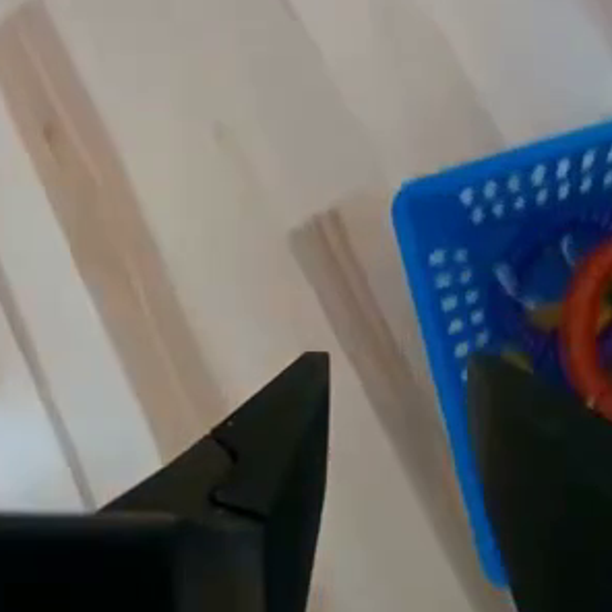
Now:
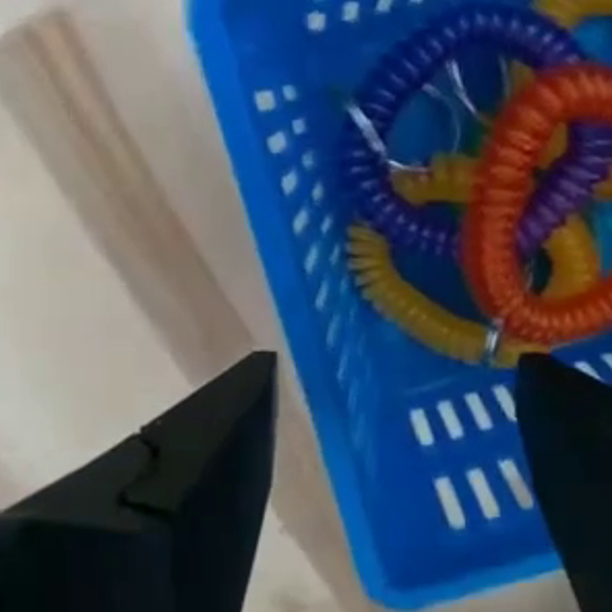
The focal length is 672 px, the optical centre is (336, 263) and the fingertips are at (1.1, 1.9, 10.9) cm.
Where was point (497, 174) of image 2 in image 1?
[576, 302]
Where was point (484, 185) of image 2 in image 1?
[570, 309]
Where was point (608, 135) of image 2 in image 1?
out of view
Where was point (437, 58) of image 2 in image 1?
[554, 234]
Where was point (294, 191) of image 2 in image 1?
[450, 309]
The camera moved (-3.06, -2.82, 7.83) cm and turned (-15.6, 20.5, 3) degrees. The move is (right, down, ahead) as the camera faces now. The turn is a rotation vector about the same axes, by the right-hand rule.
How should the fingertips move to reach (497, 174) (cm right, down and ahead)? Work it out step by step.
Match in image 1: (576, 302)
Lens distortion: small
With the camera's turn undone = (576, 302) rotated by (15.6, -20.5, -3) degrees = (324, 112)
Shift in x = 324 - 497 = -173 px
Pixels from centre = 324 - 336 = -12 px
Depth = (focal length * move right - pixels from centre * move ahead) / shift = (672 * (-3.06) - (-12) * 7.83) / (-173) = (-2056.32 - (-93.96)) / (-173) = -1962.36 / (-173) = 11.3 cm
Right of the camera = (x - centre x) * depth / focal length = (497 - 336) * 11.3 / 672 = 2.7 cm
Down from the camera = (y - centre y) * depth / focal length = (174 - 263) * 11.3 / 672 = -1.5 cm
From the fingertips = (right, down, depth) - fingertips = (2.7, -1.5, 11.3) - (1.1, 1.9, 10.9) = (1.6, -3.4, 0.4) cm
Would closing now pinch that exact spot? no
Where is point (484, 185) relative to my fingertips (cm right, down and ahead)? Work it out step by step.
Match in image 1: (570, 309)
Lens distortion: small
With the camera's turn undone = (570, 309) rotated by (15.6, -20.5, -3) degrees = (319, 119)
Shift in x = 319 - 484 = -165 px
Pixels from centre = 319 - 336 = -17 px
Depth = (focal length * move right - pixels from centre * move ahead) / shift = (672 * (-3.06) - (-17) * 7.83) / (-165) = (-2056.32 - (-133.11)) / (-165) = -1923.21 / (-165) = 11.7 cm
Right of the camera = (x - centre x) * depth / focal length = (484 - 336) * 11.7 / 672 = 2.6 cm
Down from the camera = (y - centre y) * depth / focal length = (185 - 263) * 11.7 / 672 = -1.4 cm
From the fingertips = (right, down, depth) - fingertips = (2.6, -1.4, 11.7) - (1.1, 1.9, 10.9) = (1.5, -3.3, 0.8) cm
Would closing now pinch that exact spot? no
